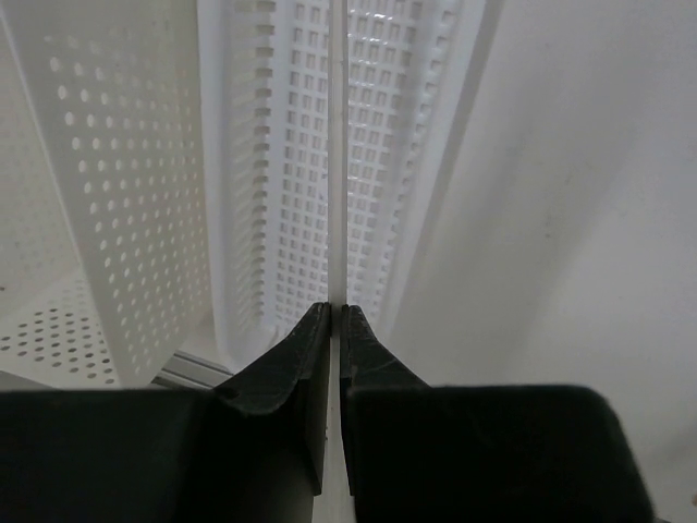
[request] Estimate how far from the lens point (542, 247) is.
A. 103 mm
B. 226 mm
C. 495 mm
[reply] B.
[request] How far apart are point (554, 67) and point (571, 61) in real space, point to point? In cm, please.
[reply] 0.6 cm
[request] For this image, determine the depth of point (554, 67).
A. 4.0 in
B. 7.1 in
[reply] B.
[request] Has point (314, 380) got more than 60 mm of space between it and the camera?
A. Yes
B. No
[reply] A.
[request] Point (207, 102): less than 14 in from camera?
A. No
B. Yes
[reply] B.
